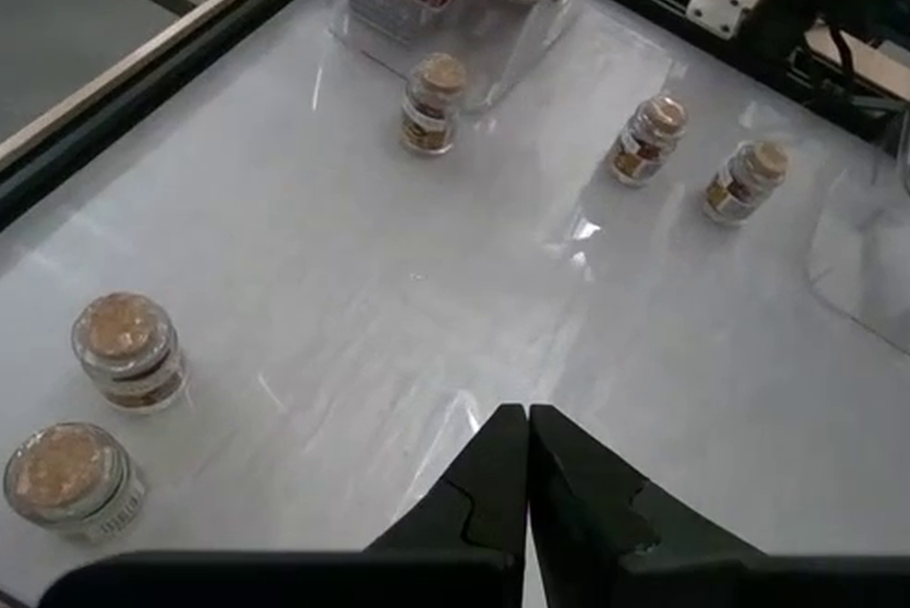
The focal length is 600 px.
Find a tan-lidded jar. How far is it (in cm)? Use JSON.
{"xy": [438, 82], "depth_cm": 38.3}
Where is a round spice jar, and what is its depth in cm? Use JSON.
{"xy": [72, 474], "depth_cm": 22.4}
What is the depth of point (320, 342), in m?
0.34
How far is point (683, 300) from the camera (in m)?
0.42
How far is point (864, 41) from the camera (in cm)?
66.9
